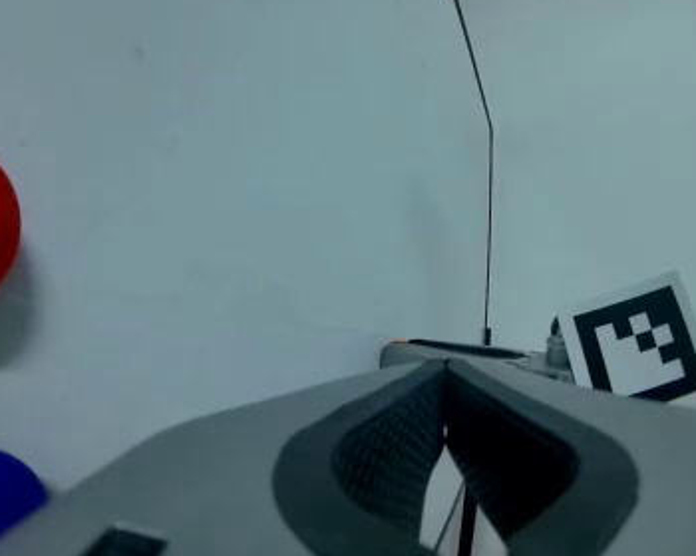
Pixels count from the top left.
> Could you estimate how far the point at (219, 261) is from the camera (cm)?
It's about 10.5 cm away.
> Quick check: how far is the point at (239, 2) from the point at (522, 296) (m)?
Straight line: 0.807 m.
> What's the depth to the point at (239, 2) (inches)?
It's 3.4 in away.
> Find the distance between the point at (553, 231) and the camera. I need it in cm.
Around 65.7 cm.
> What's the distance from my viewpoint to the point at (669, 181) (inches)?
The camera is 18.4 in from the point at (669, 181).
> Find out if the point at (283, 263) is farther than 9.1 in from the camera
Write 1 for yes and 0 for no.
0
